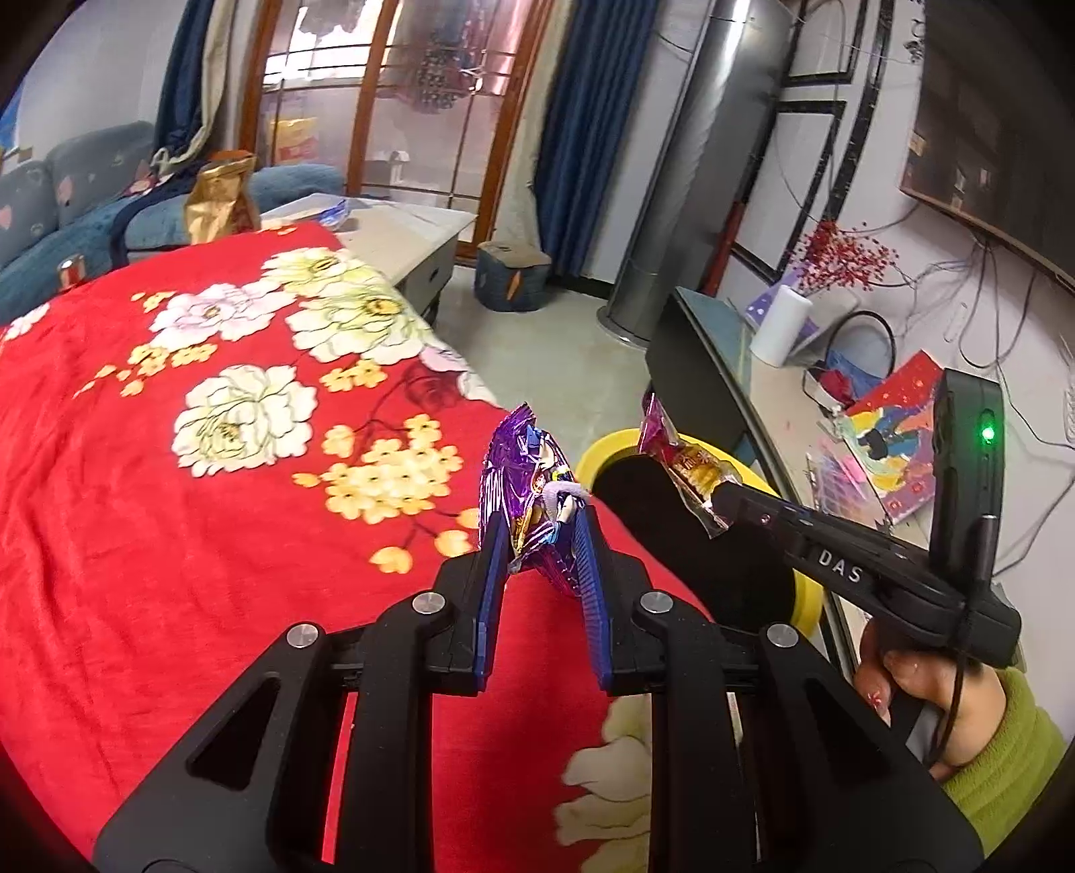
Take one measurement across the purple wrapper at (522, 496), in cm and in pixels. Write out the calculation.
Physical size ≈ 3.3 cm
Endpoints: (479, 493), (582, 501)
Apparent size = √((582 - 479)² + (501 - 493)²) = 103 px
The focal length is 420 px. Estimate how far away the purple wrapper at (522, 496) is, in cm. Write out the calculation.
Depth = focal length · physical size / apparent size = 420 · 3.3 / 103 = 13.5 cm
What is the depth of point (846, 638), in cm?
35.2
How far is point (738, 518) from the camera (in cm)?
19.1
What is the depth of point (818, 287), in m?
0.79
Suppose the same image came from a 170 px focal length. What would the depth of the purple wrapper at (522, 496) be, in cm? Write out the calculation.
Depth = focal length · physical size / apparent size = 170 · 3.3 / 103 = 5.4 cm
